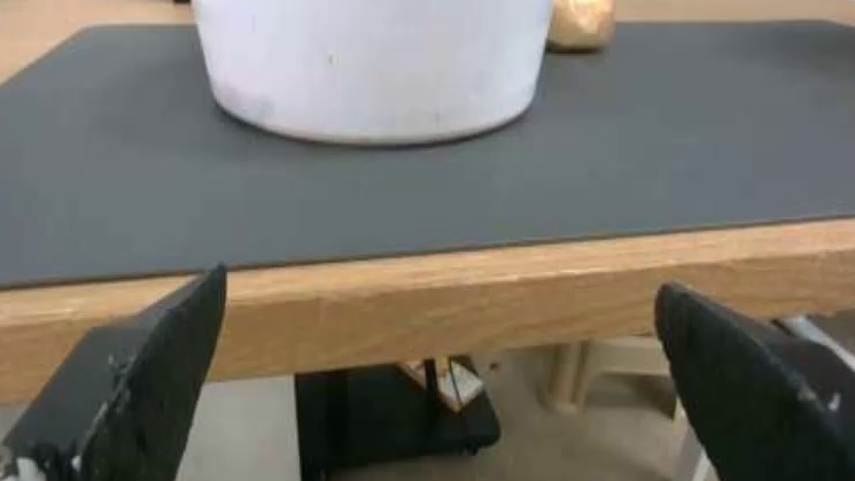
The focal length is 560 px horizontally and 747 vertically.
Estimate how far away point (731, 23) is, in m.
0.622
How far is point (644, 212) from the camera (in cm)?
25.1
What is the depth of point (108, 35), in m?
0.484
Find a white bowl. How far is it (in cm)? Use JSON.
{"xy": [367, 14], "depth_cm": 25.0}
